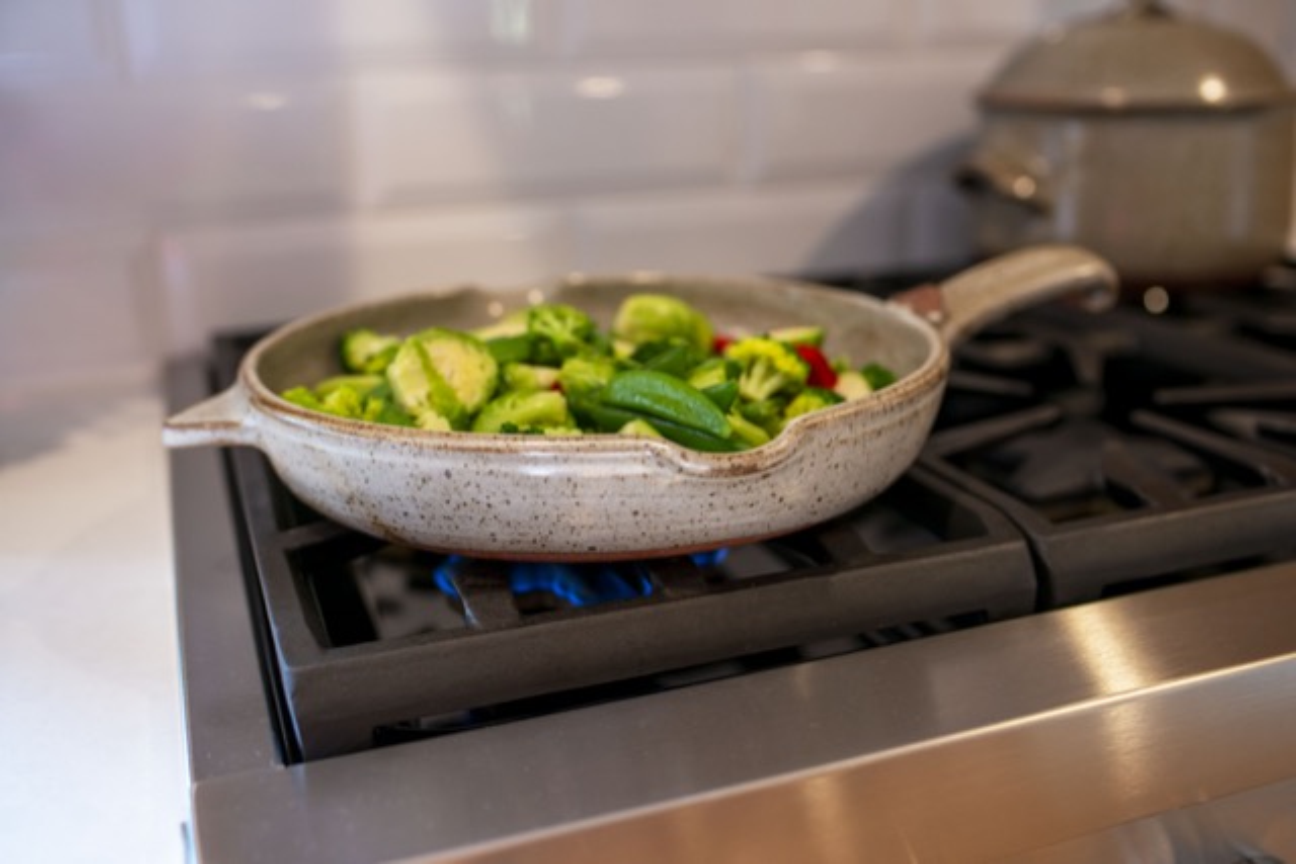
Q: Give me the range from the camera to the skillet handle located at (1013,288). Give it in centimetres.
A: 93.4
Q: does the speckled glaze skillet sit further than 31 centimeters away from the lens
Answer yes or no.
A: yes
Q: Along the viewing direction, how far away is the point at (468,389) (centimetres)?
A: 81.2
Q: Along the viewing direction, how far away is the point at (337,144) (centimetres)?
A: 114.7
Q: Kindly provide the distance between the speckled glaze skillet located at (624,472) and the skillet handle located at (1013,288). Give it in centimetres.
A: 30.2
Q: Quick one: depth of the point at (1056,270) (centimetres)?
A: 94.2
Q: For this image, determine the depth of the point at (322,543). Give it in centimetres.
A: 80.2
